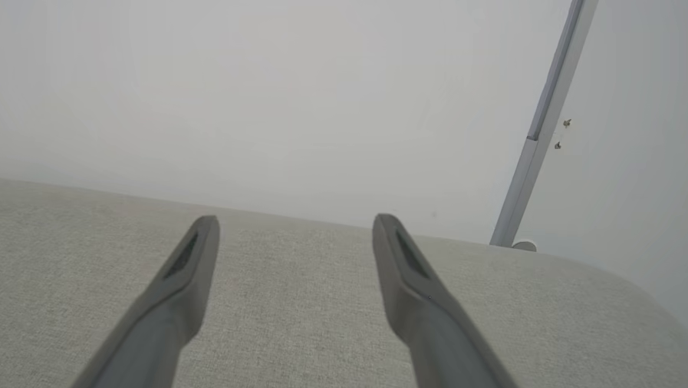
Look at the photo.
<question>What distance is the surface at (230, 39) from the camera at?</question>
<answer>Roughly 0.524 m.</answer>
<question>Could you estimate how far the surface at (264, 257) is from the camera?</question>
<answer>Roughly 0.386 m.</answer>
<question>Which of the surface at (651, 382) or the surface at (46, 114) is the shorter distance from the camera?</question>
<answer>The surface at (651, 382).</answer>
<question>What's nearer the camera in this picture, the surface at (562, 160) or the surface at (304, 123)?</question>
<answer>The surface at (304, 123).</answer>
